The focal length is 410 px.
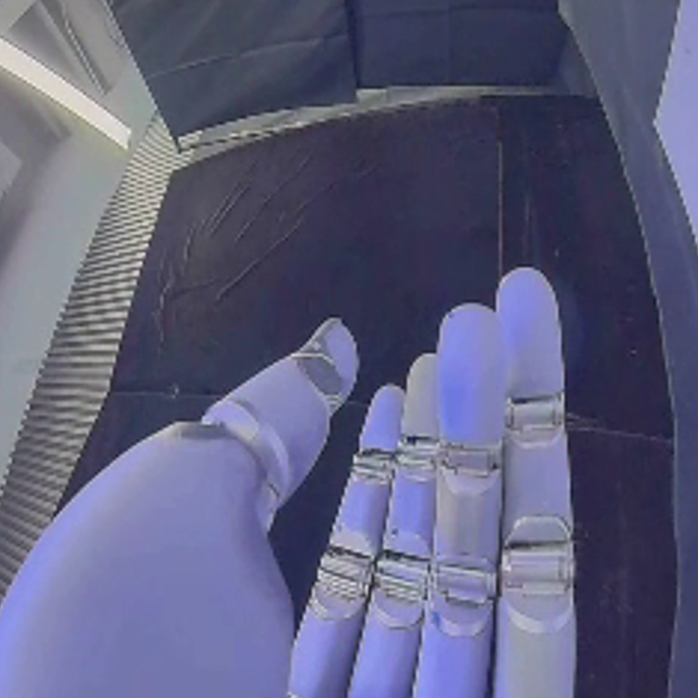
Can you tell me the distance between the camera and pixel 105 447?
0.958 m

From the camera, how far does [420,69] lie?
1.089m

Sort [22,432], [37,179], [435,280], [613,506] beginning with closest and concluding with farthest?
1. [613,506]
2. [435,280]
3. [22,432]
4. [37,179]

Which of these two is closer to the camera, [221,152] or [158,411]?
[158,411]

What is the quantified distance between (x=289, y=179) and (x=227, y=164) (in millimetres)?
289

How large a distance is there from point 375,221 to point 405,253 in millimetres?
114

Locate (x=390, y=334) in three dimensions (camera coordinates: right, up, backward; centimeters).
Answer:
(8.4, 2.5, -83.1)

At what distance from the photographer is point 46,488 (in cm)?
98.1

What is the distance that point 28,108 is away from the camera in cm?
168.2

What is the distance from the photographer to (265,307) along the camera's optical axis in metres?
0.959

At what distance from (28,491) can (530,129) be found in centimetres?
170.7

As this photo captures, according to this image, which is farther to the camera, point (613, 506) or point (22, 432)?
point (22, 432)

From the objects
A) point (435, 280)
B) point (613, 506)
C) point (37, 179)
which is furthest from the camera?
point (37, 179)

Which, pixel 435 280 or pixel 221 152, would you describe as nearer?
pixel 435 280

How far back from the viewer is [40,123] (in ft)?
5.784

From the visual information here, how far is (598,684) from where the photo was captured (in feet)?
1.631

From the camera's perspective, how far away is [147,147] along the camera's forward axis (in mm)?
1588

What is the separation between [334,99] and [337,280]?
1.842 ft

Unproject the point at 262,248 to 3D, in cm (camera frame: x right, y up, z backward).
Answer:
(-21.7, 21.7, -104.6)

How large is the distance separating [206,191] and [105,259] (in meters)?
0.468

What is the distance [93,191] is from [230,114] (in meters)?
0.849

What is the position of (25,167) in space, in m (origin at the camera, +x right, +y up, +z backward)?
(-1.597, 0.881, -1.635)

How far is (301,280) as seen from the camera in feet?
3.139
